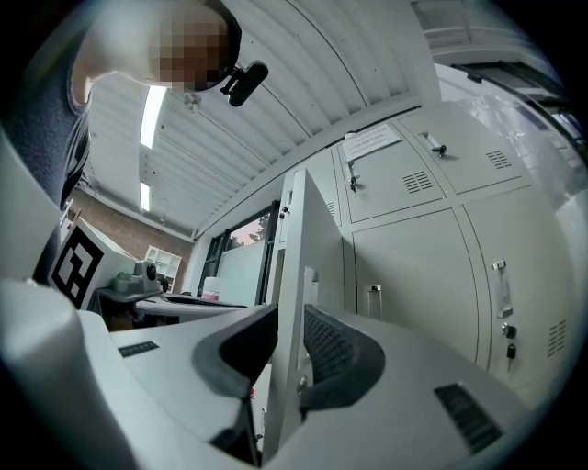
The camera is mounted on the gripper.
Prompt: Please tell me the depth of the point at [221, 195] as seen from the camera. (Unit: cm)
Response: Somewhere near 243 centimetres.

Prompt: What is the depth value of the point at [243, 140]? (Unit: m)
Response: The depth is 1.48 metres.

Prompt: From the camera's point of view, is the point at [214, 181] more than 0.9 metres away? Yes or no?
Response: yes

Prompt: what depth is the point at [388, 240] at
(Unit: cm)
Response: The point at [388, 240] sits about 29 centimetres away.

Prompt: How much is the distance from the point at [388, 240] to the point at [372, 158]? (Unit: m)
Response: Just about 0.29 metres.

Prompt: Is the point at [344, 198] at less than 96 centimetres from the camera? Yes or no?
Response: yes

